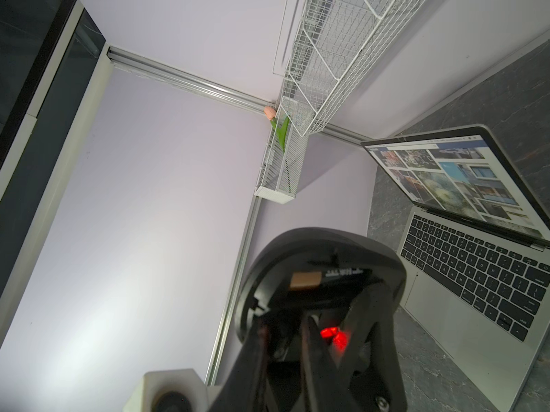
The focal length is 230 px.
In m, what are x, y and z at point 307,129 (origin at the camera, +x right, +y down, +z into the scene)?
(0.085, -0.183, 0.586)

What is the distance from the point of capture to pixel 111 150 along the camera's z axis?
0.750 meters

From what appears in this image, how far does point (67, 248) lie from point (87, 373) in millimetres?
331

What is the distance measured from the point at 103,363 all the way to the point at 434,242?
911 mm

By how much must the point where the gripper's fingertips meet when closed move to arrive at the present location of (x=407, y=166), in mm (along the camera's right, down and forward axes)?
(246, -119, 330)

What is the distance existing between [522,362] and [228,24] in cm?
77.4

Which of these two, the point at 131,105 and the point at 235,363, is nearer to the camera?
the point at 235,363

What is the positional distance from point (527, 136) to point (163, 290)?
898mm

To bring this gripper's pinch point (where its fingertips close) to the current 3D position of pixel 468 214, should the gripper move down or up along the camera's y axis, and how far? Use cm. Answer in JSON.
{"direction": "up", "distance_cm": 3.5}

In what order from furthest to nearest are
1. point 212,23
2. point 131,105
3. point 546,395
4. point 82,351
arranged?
point 131,105 → point 82,351 → point 212,23 → point 546,395

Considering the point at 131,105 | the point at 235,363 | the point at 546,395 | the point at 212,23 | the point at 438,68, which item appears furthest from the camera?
the point at 131,105

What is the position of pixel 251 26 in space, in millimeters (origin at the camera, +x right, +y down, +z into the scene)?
(-53, -387, 528)

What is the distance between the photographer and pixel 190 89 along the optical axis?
0.797 m

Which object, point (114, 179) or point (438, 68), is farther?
point (114, 179)

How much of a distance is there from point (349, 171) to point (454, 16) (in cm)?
48.6

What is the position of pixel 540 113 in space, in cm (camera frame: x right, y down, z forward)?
(41.3, -13.3, 34.2)

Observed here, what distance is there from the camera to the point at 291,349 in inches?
3.91

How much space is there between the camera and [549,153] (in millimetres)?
321

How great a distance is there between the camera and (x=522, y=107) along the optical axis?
0.370m

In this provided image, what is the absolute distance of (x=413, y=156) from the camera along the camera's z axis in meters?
0.383

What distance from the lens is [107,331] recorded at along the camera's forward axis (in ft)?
2.269

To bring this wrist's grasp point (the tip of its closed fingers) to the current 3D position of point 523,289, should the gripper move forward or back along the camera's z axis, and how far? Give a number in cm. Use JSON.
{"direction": "forward", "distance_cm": 21.5}

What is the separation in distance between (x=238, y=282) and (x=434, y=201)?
57.5 cm

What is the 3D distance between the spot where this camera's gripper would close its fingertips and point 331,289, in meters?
0.027

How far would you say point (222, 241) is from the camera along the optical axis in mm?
766

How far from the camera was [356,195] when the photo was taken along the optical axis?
2.711ft

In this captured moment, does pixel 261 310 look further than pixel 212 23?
No
